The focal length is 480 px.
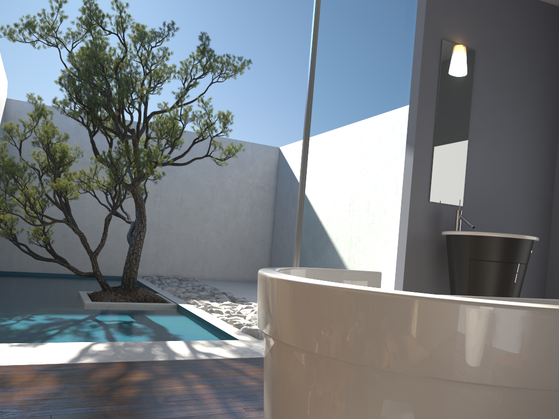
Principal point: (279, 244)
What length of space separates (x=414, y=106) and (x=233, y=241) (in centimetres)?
612

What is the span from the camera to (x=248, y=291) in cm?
777

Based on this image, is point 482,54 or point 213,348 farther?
point 482,54

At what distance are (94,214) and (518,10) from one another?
22.5 ft

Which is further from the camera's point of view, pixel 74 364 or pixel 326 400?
pixel 74 364

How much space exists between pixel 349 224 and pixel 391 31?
152 cm

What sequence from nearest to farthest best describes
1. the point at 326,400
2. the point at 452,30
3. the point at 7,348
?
the point at 326,400 → the point at 7,348 → the point at 452,30

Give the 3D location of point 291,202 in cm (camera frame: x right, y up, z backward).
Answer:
(23, 79, -913)

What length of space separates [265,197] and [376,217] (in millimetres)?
6131

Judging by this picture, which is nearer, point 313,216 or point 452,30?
point 313,216

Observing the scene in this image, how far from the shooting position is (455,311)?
0.78 m

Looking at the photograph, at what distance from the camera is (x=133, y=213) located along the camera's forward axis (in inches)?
338

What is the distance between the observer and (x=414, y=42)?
3.80 metres

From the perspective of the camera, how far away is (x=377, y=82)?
144 inches

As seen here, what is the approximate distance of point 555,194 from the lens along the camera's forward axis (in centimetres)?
441

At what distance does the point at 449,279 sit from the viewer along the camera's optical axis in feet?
11.7

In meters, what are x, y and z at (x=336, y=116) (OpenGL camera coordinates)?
(0.41, 0.93, -3.51)

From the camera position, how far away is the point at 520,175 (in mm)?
4223

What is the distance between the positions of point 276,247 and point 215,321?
16.4ft

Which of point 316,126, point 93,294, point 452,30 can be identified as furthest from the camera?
point 93,294

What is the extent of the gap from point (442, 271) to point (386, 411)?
3.22m

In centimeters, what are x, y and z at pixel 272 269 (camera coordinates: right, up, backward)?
(-2, -6, -120)

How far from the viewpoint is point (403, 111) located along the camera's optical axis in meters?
3.78
